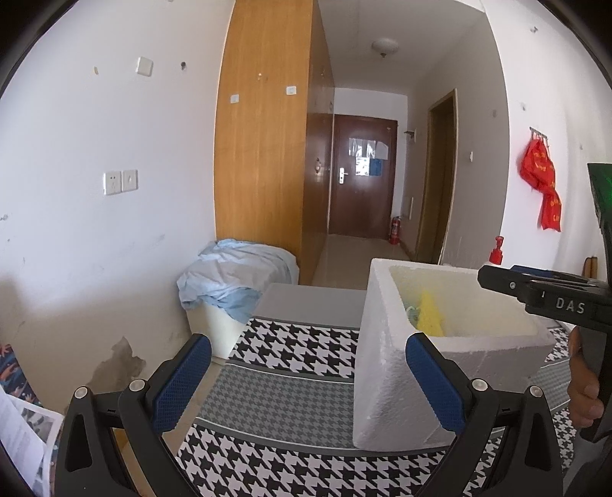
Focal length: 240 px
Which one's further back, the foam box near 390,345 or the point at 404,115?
I'd go with the point at 404,115.
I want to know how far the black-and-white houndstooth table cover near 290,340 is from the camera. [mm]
I'd estimate 379 millimeters.
